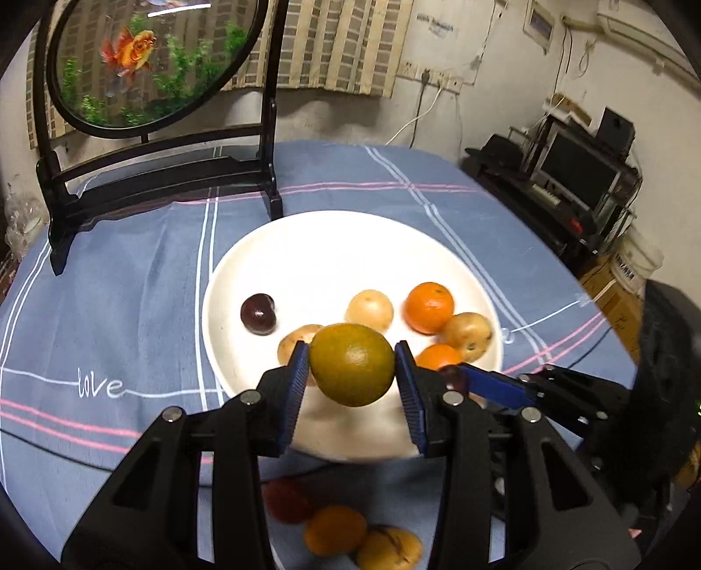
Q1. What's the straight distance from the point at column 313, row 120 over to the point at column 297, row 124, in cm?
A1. roughly 6.2 centimeters

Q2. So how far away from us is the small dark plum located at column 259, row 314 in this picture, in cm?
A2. roughly 19.5 centimeters

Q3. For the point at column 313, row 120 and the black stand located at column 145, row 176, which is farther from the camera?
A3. the point at column 313, row 120

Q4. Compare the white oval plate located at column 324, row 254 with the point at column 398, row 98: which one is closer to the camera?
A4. the white oval plate located at column 324, row 254

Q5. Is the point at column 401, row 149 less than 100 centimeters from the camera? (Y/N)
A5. Y

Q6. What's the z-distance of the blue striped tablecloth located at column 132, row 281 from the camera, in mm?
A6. roughly 211 millimeters

